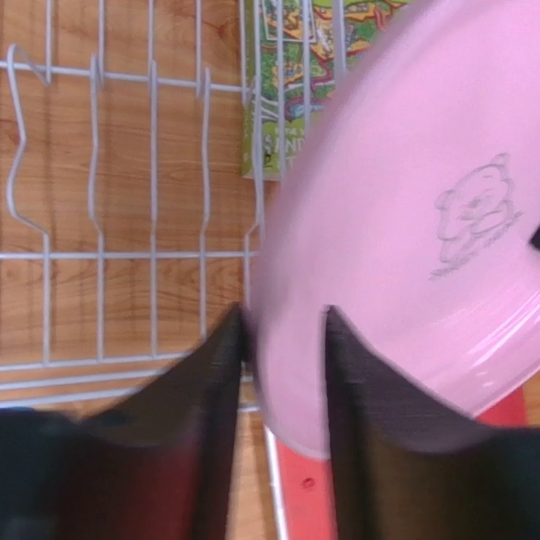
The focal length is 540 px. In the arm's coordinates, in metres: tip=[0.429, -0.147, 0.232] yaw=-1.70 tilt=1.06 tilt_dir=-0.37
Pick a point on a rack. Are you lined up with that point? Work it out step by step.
Rack: at (0, 193)
Going straight down, the gripper lands at: (284, 315)
Error right in the image ≈ -0.094 m
Error up in the image ≈ 0.071 m
Image right, in the arm's axes = (cos(yaw), sin(yaw)) = (cos(-1.70), sin(-1.70)) = (-0.129, -0.992)
Image up, in the arm's axes = (-sin(yaw), cos(yaw)) = (0.992, -0.129)
Move = error right × image right + error up × image up = -0.094 × (-0.129, -0.992) + 0.071 × (0.992, -0.129) = (0.083, 0.084) m
Goal = tip + move = (0.429, -0.147) + (0.083, 0.084) = (0.512, -0.063) m
Length of the move = √(0.083² + 0.084²) = 0.118 m
Lined up (within 0.02 m)? 0.118 ≥ 0.02, so no
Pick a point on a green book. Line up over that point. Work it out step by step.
Green book: at (364, 11)
Going straight down, the gripper lands at: (284, 315)
Error right in the image ≈ 0.140 m
Error up in the image ≈ 0.230 m
Image right, in the arm's axes = (cos(yaw), sin(yaw)) = (cos(-1.70), sin(-1.70)) = (-0.129, -0.992)
Image up, in the arm's axes = (-sin(yaw), cos(yaw)) = (0.992, -0.129)
Move = error right × image right + error up × image up = 0.140 × (-0.129, -0.992) + 0.230 × (0.992, -0.129) = (0.210, -0.169) m
Goal = tip + move = (0.429, -0.147) + (0.210, -0.169) = (0.639, -0.316) m
Length of the move = √(0.210² + (-0.169)²) = 0.270 m
Lined up before the move (within 0.02 m)? 0.270 ≥ 0.02, so no
